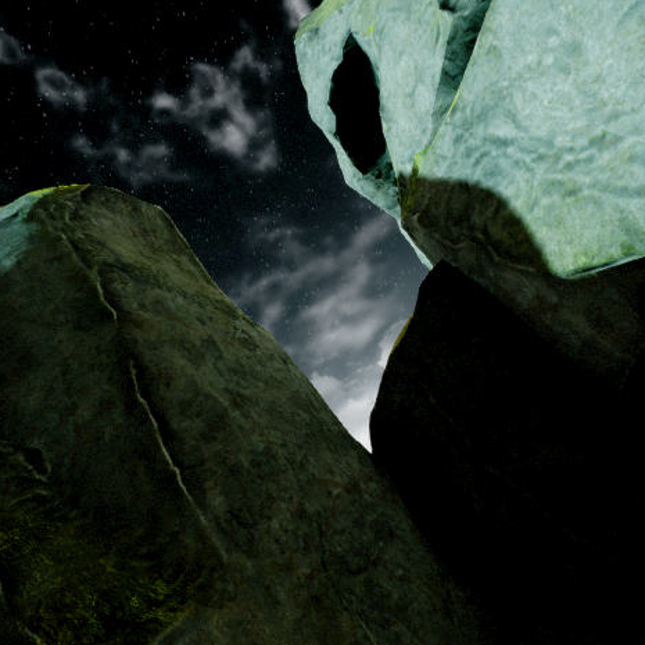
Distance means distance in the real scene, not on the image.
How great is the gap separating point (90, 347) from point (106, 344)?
6 centimetres

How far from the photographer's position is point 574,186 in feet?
5.29

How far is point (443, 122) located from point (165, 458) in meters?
2.02

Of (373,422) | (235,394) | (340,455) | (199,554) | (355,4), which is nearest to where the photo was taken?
(199,554)

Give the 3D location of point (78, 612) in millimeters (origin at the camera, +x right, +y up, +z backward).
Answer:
(-636, -756, -1332)

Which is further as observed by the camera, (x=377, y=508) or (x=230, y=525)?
(x=377, y=508)

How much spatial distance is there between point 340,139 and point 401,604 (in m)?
3.66

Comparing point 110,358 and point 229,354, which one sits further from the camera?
point 229,354

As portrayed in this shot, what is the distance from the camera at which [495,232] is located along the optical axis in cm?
201

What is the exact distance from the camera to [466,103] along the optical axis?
79.1 inches

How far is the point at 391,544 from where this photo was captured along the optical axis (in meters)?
2.13

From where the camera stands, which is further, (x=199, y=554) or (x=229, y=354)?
(x=229, y=354)

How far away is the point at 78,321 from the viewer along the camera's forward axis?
208 centimetres

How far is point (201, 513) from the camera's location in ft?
5.50

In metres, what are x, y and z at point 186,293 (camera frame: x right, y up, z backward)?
(-0.79, 0.19, -2.71)

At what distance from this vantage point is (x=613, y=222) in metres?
1.47

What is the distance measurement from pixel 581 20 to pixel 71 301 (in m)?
2.39

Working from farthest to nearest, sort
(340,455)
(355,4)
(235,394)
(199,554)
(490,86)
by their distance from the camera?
1. (355,4)
2. (340,455)
3. (235,394)
4. (490,86)
5. (199,554)

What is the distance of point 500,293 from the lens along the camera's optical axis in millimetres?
2216

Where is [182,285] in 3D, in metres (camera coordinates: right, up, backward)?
(-0.85, 0.24, -2.81)

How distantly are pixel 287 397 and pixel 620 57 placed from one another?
6.97 ft

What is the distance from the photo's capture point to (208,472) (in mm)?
1810

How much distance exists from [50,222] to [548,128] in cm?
260
